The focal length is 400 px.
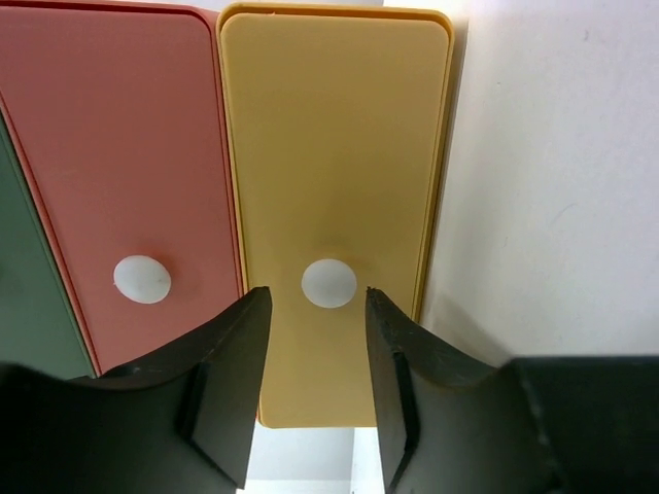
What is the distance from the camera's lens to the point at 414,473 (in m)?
0.073

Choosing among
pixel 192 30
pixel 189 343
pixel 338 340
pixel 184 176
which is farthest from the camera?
pixel 338 340

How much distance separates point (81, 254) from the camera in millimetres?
156

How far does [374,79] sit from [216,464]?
0.361 ft

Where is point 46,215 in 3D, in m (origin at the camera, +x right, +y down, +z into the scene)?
(-0.107, -0.012, 0.149)

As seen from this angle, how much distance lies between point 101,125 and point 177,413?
0.109 metres

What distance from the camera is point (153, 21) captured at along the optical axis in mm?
118

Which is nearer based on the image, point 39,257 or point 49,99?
point 49,99

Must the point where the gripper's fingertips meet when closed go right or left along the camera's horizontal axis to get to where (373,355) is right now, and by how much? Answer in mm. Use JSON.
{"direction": "right", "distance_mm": 19}

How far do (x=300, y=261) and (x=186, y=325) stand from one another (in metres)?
0.060

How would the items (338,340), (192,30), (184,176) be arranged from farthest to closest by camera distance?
(338,340), (184,176), (192,30)

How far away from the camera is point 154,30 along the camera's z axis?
119 mm

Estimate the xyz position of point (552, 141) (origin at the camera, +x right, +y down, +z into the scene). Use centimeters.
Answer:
(4.0, -2.0, 7.4)

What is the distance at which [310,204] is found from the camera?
0.467ft

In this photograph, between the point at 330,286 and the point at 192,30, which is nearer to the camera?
the point at 192,30

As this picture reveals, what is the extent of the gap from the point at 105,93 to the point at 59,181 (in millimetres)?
39

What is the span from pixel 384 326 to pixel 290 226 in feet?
0.190

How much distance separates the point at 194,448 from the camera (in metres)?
0.072

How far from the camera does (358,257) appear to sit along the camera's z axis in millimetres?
152

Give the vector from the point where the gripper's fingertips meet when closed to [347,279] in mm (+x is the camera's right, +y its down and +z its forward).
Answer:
(12, -6, 5)

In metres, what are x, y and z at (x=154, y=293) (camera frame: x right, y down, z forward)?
(-0.070, 0.018, 0.159)

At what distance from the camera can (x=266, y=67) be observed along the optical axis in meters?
0.121

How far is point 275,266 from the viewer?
15.4cm

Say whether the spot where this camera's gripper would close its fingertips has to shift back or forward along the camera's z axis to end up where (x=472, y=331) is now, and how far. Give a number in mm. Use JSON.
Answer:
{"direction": "back", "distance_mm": 37}

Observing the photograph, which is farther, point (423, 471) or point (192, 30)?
point (192, 30)

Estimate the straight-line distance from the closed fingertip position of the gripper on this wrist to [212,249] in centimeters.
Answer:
4.4

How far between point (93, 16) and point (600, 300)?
0.478ft
